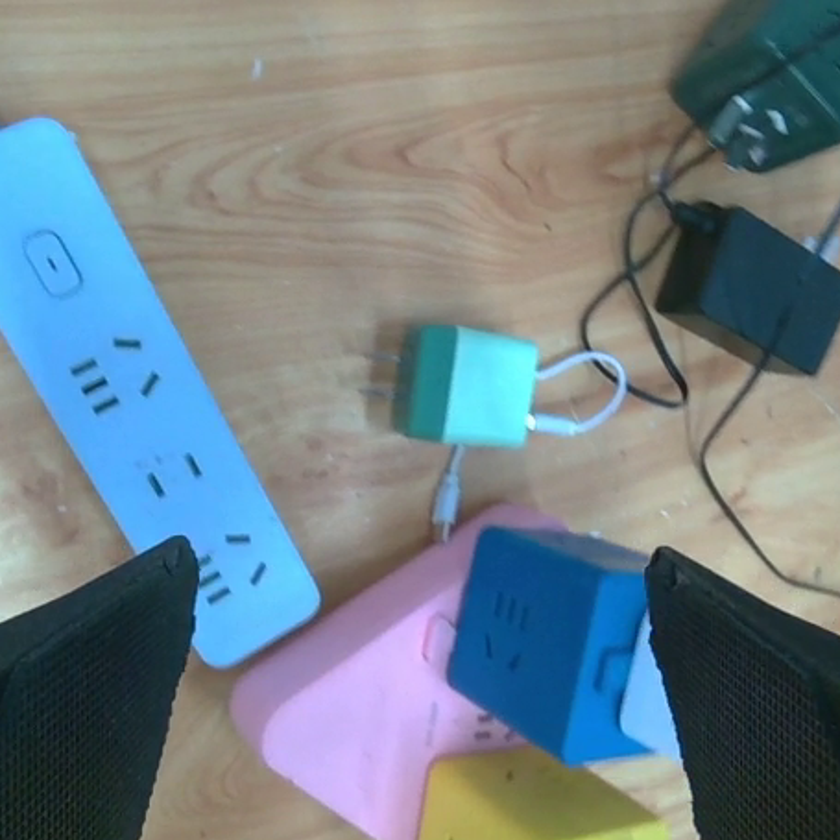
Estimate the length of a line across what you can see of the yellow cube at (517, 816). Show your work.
Physical size: about 7.7 cm
Endpoints: (423, 816), (654, 816)
Size in the image = 654 - 423 = 231 px
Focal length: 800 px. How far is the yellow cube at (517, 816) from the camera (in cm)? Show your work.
Distance = focal length * physical size / size in the image = 800 * 7.7 / 231 = 26.7 cm
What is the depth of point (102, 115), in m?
0.25
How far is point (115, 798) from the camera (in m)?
0.11
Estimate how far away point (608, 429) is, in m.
0.33
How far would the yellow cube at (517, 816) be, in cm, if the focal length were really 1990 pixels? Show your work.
Distance = focal length * physical size / size in the image = 1990 * 7.7 / 231 = 66.3 cm
